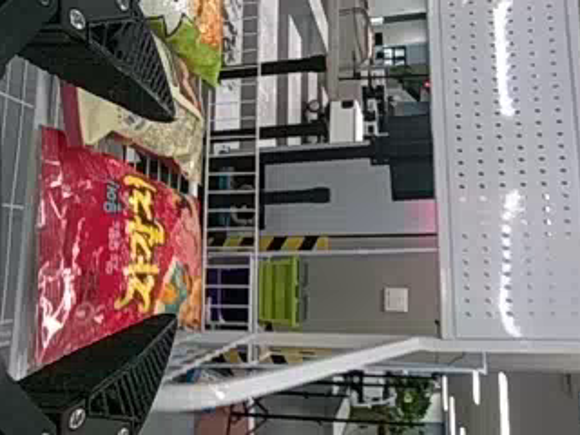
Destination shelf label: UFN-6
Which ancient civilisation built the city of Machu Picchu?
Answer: The Inca civilisation
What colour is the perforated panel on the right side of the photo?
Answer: The perforated panel is white.
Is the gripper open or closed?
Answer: It is open.
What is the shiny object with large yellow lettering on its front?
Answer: It is a packaged snack bag with Korean writing on it.
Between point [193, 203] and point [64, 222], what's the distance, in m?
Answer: 0.18
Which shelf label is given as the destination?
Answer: UFN-6
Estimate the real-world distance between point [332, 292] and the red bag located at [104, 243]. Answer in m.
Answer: 1.94
